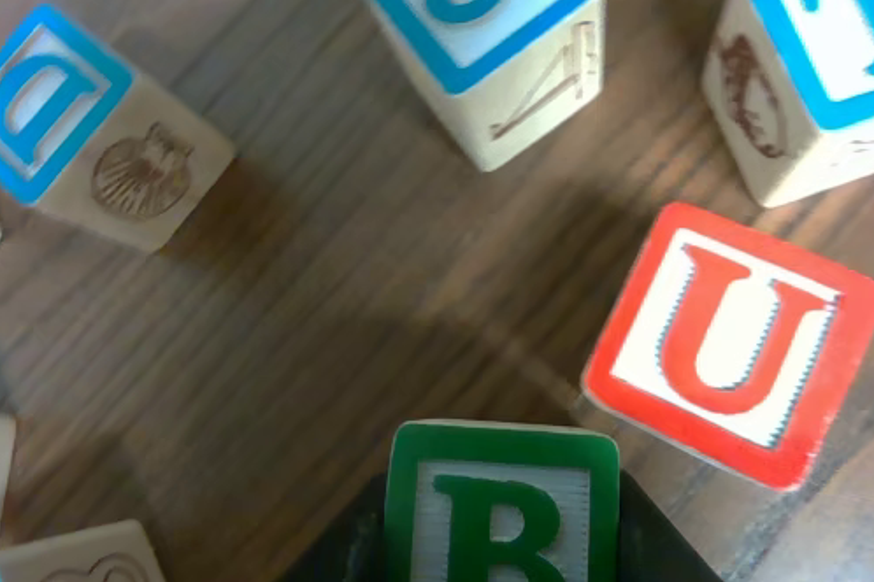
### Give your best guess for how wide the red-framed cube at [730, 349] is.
It measures about 30 millimetres.

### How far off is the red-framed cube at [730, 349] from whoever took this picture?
The camera is 74 millimetres from the red-framed cube at [730, 349].

